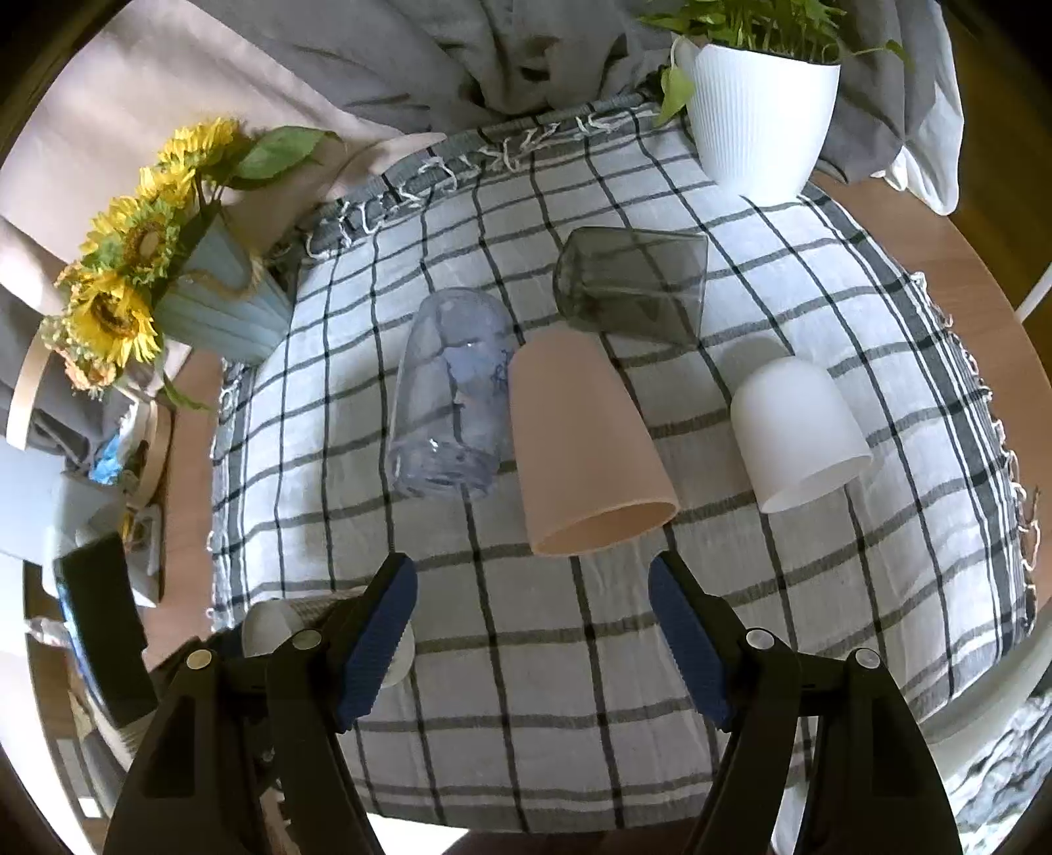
**Question:** Which edge of the image, right or left, should be trimmed inward to remove the frosted white cup at [797, 435] while keeping the tan cup at [593, 479]?
1: right 2: left
**Answer:** 1

**Question:** Slicing the image top to bottom at a point between the tan cup at [593, 479] and the frosted white cup at [797, 435], would the tan cup at [593, 479] be in the left or right half?
1: left 2: right
**Answer:** 1

